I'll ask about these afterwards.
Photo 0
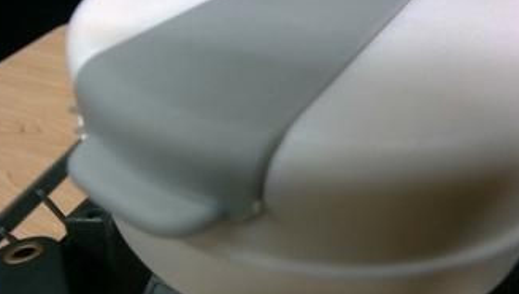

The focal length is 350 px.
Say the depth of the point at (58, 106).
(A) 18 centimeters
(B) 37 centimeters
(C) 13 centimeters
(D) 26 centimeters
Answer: B
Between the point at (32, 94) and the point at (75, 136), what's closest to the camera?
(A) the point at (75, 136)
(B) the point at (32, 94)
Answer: A
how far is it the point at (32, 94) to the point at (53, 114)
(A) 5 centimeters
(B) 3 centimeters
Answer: A
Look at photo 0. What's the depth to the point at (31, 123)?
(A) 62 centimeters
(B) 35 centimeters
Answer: B
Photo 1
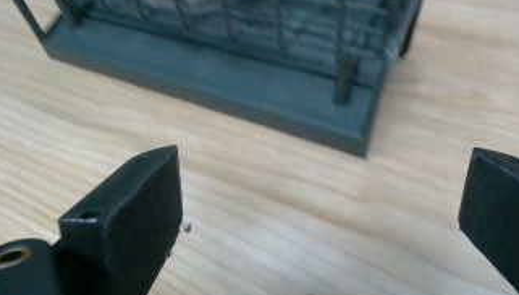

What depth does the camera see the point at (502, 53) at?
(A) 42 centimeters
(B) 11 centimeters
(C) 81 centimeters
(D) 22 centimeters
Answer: D
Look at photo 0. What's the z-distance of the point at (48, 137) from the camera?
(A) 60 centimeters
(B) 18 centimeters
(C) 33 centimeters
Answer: C
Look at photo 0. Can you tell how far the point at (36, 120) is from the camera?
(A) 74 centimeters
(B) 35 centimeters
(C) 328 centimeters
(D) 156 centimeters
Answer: B
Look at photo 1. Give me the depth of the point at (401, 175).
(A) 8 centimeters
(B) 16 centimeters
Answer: B
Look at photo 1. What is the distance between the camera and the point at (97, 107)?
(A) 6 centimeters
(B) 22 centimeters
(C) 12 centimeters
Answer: B
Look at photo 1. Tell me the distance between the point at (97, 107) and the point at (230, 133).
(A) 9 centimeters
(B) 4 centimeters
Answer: A
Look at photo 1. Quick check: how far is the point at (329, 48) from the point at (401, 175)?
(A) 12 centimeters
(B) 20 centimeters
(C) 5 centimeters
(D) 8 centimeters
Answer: D
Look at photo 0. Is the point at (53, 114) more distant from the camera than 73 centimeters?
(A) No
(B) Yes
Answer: A
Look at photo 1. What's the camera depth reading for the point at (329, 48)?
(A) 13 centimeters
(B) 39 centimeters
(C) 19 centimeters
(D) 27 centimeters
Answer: C
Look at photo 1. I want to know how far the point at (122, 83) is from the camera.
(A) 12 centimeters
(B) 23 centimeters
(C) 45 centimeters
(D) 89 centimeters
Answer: B
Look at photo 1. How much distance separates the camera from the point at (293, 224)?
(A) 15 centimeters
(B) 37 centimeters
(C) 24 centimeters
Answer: A
